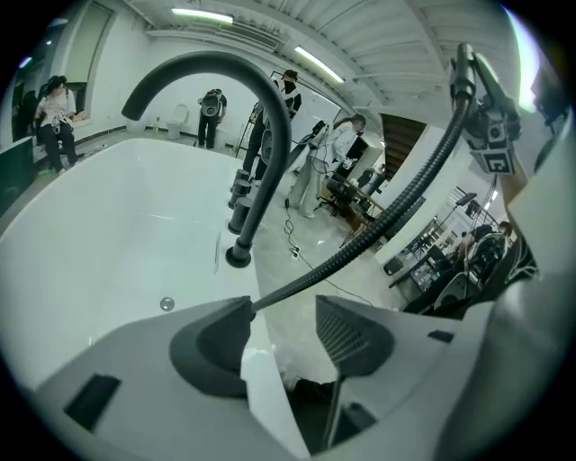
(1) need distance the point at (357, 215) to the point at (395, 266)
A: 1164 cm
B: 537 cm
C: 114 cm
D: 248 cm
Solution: C
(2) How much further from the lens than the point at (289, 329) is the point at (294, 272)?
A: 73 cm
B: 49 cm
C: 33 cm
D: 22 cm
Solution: C
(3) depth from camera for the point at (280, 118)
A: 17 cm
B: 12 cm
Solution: B
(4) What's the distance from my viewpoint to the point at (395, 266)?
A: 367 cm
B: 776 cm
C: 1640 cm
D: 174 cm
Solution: D
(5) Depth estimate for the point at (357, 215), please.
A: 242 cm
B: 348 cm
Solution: A
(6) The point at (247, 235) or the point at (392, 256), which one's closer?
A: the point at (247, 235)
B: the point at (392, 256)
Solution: A
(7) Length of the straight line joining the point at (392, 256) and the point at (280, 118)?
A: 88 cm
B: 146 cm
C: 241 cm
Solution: C
